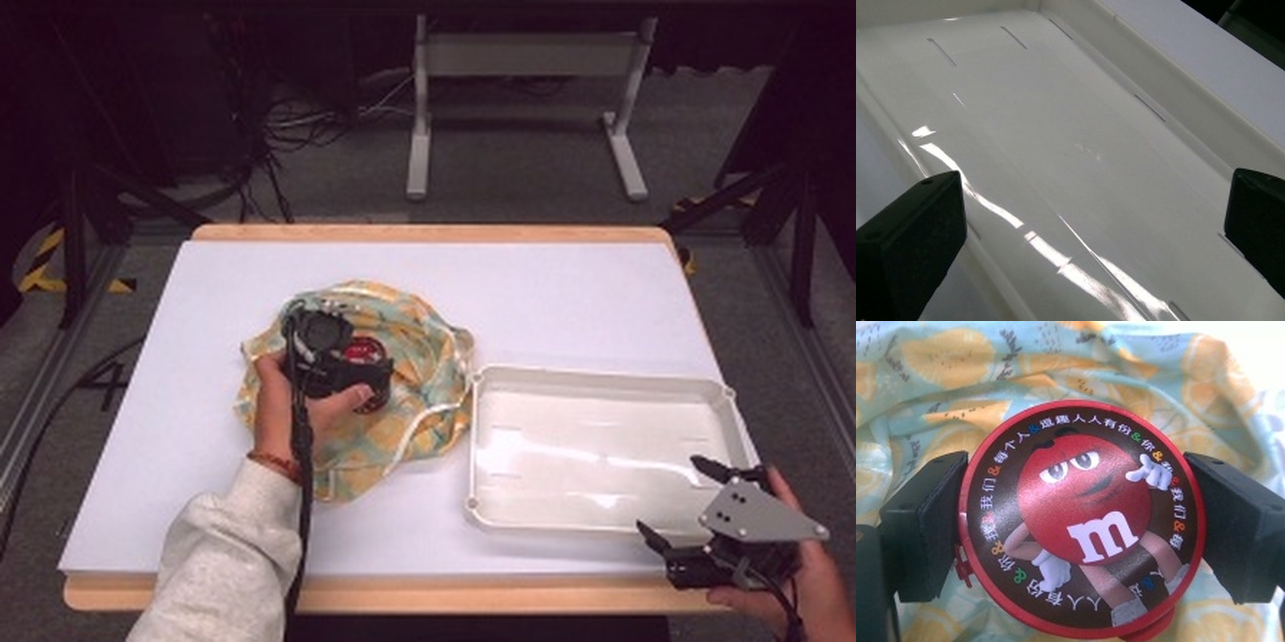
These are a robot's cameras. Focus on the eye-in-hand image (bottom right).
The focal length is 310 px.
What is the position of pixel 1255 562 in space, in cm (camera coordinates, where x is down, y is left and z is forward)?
(1.9, -4.3, 7.5)

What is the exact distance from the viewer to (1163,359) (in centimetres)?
16.4

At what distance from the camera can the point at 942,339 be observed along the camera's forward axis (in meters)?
0.138

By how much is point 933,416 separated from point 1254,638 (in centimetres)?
17.2

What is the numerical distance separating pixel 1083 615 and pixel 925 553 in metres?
0.038

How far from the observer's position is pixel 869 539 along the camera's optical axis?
0.210 feet

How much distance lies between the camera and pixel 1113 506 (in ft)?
0.270

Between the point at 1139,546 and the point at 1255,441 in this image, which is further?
the point at 1255,441

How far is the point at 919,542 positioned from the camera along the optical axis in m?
0.067

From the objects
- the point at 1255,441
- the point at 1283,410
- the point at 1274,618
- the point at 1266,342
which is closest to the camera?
the point at 1274,618

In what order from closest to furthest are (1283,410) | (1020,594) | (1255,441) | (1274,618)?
(1020,594)
(1274,618)
(1255,441)
(1283,410)

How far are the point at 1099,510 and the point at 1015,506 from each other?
22mm

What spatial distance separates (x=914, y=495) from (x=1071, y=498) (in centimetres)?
3.9

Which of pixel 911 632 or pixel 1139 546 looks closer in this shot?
pixel 1139 546

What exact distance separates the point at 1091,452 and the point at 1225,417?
0.101m

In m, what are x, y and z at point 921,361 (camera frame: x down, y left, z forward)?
(-0.060, 0.075, 0.152)

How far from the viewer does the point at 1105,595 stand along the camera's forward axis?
7.3 centimetres

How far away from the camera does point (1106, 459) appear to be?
0.088 metres

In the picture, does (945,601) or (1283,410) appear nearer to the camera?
(945,601)

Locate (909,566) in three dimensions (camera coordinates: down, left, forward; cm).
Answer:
(2.0, 3.7, 6.9)

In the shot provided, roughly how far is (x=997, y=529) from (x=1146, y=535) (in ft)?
0.124

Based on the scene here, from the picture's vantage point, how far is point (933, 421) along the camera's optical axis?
0.516 feet

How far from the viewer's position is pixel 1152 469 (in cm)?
8.9
